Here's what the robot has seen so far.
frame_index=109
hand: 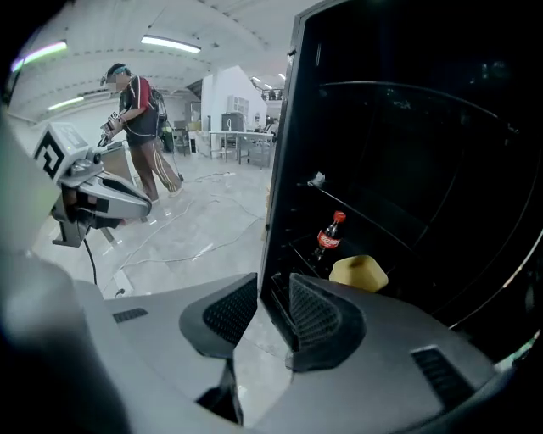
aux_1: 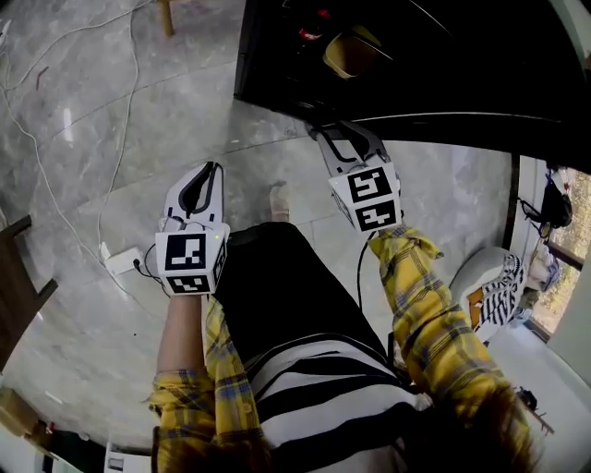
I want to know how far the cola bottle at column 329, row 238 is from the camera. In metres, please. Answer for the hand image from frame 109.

0.305

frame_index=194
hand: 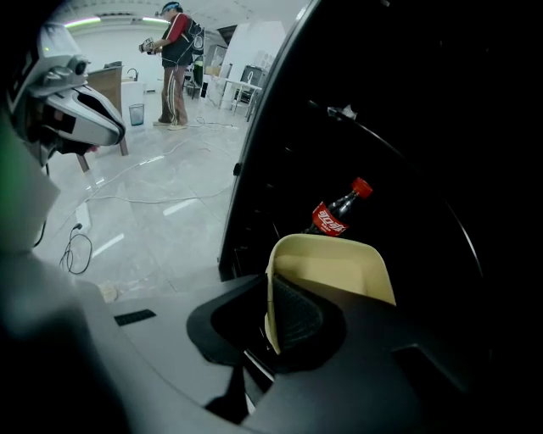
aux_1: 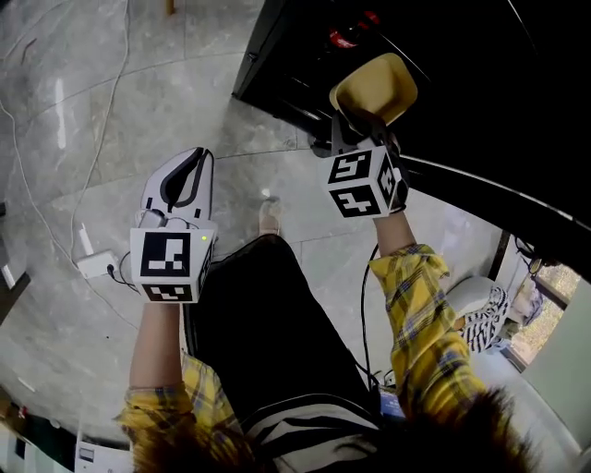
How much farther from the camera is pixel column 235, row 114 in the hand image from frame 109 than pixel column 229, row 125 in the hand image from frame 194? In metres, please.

1.043

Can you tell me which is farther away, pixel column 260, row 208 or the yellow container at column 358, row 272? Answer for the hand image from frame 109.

pixel column 260, row 208

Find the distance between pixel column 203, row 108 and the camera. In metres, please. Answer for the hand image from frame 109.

2.828

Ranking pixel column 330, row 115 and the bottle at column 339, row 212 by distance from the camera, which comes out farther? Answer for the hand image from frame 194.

bottle at column 339, row 212

